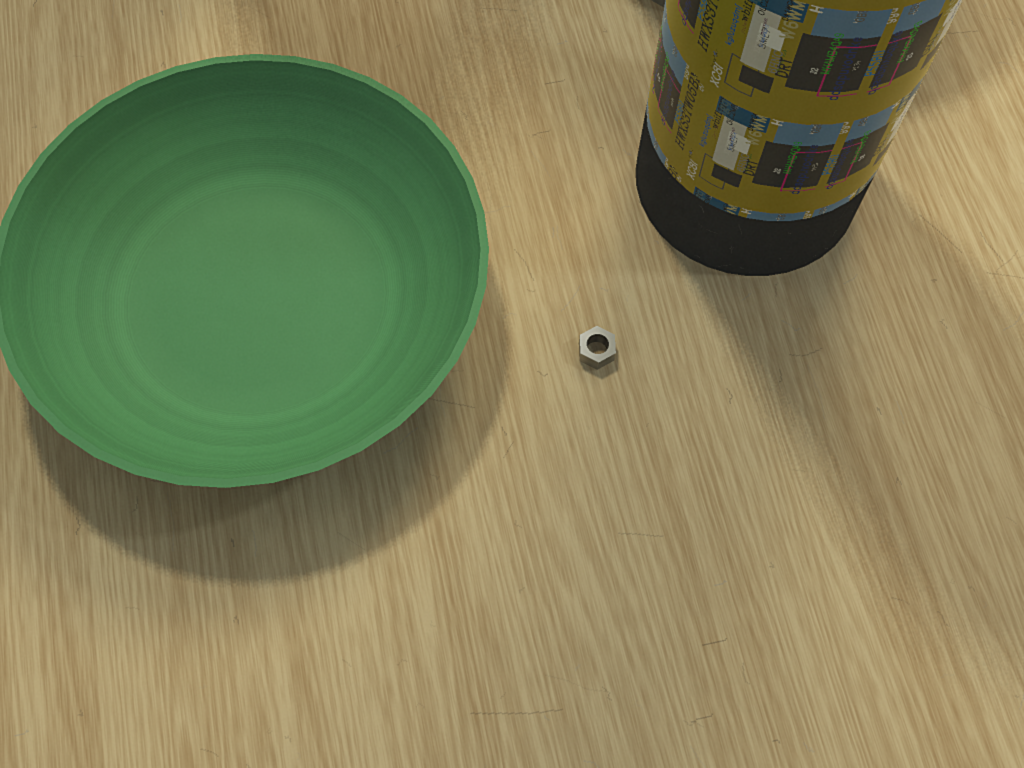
Guess how far the bowl seen at (240, 270) is from the lens. Report lengths in metres.
about 0.467 metres

Guess how far the nut seen at (601, 338) is from the lens. Report lengths in metres.
about 0.458 metres

Guess how far pixel (207, 181) is from the lens. Report lengths in metres.
about 0.479 metres

Guess how far pixel (467, 255) is from the lens. Report lengths in metres.
about 0.443 metres

Guess how far pixel (918, 58) is from the lens. Report lengths in metres.
about 0.370 metres

